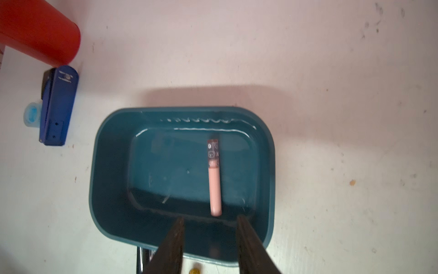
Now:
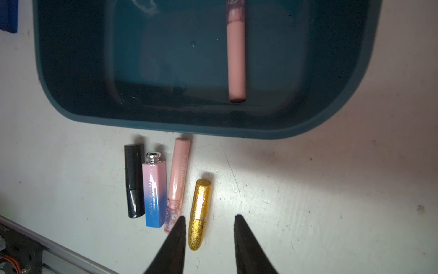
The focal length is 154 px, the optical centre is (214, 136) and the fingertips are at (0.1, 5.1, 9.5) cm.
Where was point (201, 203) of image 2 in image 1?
out of view
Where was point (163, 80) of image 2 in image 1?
[166, 192]
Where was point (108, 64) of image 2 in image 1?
[129, 178]
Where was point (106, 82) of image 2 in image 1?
[127, 191]
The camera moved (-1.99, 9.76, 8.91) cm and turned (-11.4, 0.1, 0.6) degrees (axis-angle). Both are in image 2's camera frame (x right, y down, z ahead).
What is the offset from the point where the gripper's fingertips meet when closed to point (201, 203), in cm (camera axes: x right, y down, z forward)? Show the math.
Match in image 1: out of view, so can't triangulate
Depth ≈ 16.6 cm
Right of the camera ≈ -1.4 cm
Down from the camera ≈ 6.8 cm
Offset = (right, down, depth) - fingertips = (-1.4, 6.8, 16.6) - (0.1, 5.1, 9.5) = (-1.5, 1.7, 7.1) cm
Is that point where the fingertips would close? no
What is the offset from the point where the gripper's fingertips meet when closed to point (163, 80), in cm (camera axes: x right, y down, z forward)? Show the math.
Match in image 1: (166, 192)
Lens distortion: small, but non-square pixels can throw off triangulation
Depth ≈ 18.0 cm
Right of the camera ≈ -5.9 cm
Down from the camera ≈ -6.1 cm
Offset = (right, down, depth) - fingertips = (-5.9, -6.1, 18.0) - (0.1, 5.1, 9.5) = (-6.0, -11.2, 8.5) cm
Is that point where the fingertips would close? no
